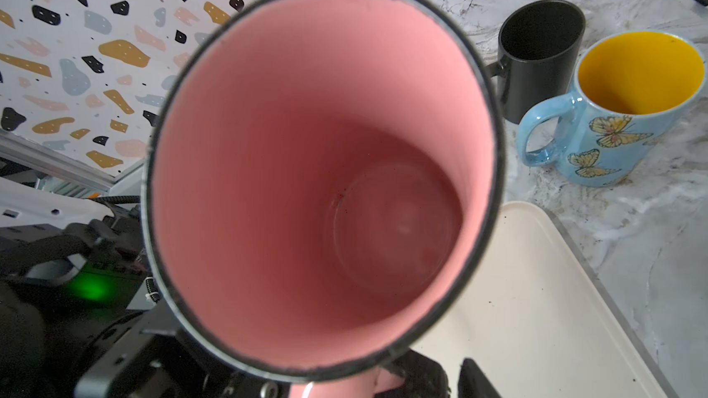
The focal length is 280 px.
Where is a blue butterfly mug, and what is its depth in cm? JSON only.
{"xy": [639, 74], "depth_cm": 25.2}
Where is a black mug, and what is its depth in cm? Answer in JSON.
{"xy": [542, 31], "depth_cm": 32.4}
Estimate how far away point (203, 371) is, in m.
0.104
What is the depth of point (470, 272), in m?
0.051
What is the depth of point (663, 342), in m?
0.249
